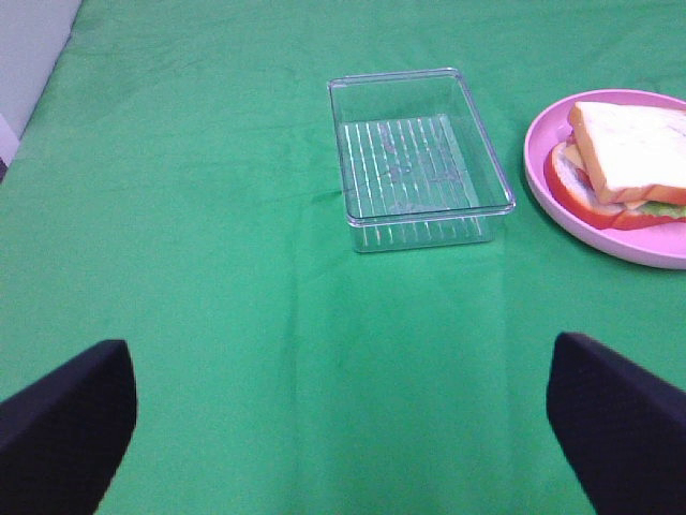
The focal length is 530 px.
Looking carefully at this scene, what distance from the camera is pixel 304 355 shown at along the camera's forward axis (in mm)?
390

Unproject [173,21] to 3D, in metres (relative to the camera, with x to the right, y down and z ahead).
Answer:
(-0.217, -0.275, 0.691)

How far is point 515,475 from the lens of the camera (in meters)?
0.336

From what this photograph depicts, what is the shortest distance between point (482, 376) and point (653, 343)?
0.130 meters

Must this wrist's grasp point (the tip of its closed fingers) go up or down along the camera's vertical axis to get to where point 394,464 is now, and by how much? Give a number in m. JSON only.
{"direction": "down", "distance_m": 0.115}

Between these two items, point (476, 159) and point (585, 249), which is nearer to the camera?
point (585, 249)

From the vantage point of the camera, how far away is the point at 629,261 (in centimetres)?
43.7

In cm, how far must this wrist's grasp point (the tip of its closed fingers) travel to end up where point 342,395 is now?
26.2

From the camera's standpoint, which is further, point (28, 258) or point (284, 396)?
point (28, 258)

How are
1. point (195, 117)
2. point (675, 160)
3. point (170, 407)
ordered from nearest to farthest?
1. point (170, 407)
2. point (675, 160)
3. point (195, 117)

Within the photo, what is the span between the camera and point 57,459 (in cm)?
9.0

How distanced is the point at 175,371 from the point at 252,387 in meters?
0.058

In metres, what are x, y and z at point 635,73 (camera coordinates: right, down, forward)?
(0.331, -0.180, 0.600)

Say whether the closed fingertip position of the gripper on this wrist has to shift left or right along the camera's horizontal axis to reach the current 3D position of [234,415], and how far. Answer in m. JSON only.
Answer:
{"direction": "left", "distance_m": 0.073}

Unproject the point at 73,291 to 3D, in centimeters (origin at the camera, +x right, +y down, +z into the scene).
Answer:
(-21.5, 4.6, 43.0)

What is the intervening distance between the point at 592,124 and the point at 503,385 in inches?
9.76

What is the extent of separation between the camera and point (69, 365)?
102 millimetres

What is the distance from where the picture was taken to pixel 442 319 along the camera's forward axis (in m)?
0.407

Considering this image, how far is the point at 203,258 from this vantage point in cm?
44.8

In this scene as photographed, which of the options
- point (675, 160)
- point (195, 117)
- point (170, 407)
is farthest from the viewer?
point (195, 117)

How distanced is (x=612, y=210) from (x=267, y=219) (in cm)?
29.3

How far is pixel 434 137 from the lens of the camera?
537mm

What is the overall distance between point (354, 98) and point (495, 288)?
0.789 ft

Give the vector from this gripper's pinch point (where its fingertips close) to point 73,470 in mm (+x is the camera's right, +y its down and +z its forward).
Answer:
(-48, 10, -25)

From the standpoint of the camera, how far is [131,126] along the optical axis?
560mm

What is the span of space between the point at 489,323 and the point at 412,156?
0.192m

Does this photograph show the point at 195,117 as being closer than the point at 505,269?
No
